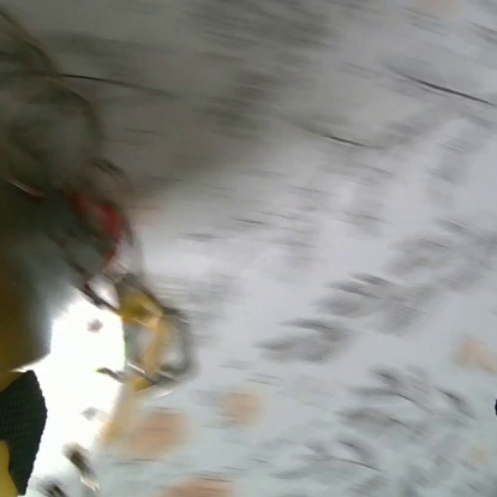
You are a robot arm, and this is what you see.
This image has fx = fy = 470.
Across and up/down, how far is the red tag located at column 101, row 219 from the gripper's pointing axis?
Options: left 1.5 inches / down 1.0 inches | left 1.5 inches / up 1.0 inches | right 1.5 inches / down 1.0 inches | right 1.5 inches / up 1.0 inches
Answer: left 1.5 inches / up 1.0 inches
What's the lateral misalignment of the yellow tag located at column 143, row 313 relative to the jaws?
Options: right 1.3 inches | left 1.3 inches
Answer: left 1.3 inches
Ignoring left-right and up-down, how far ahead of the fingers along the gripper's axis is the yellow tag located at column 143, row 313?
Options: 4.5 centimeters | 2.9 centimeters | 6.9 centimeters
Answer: 2.9 centimeters
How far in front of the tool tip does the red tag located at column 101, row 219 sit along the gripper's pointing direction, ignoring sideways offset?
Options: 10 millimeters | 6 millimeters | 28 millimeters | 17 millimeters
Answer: 28 millimeters
